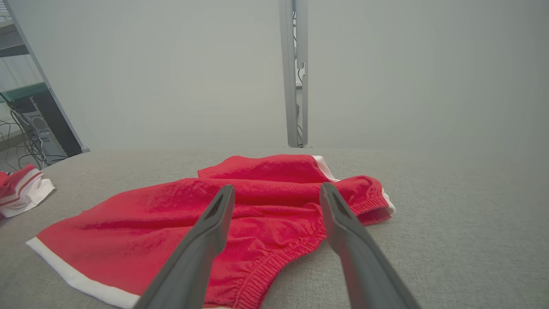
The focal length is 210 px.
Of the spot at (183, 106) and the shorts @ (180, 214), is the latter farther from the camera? No.
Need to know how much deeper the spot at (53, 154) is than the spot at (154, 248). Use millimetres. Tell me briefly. Something like 1054 millimetres.
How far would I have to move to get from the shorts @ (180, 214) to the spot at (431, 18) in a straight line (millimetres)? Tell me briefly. Estimated: 701 millimetres.
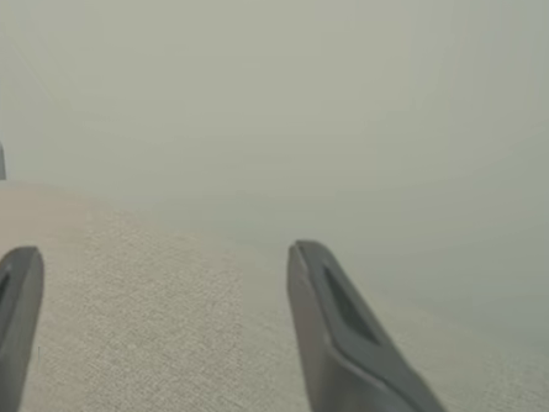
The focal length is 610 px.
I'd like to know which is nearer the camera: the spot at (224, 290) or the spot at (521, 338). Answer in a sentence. The spot at (224, 290) is closest.
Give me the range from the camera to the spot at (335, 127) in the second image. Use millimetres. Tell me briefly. Somewhere near 721 millimetres.
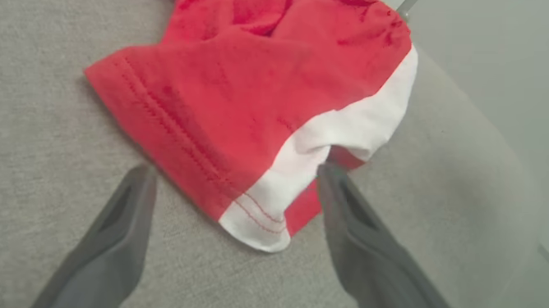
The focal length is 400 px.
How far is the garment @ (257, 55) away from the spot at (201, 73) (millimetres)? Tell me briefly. 31 millimetres or so.
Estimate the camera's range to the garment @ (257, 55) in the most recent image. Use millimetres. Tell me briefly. Depth: 181 millimetres.
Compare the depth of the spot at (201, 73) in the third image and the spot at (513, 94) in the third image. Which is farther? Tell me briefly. the spot at (513, 94) in the third image
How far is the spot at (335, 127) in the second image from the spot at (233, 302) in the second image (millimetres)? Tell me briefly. 368 millimetres or so.
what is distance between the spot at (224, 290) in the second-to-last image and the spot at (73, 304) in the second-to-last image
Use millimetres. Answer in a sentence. My estimate is 103 millimetres.
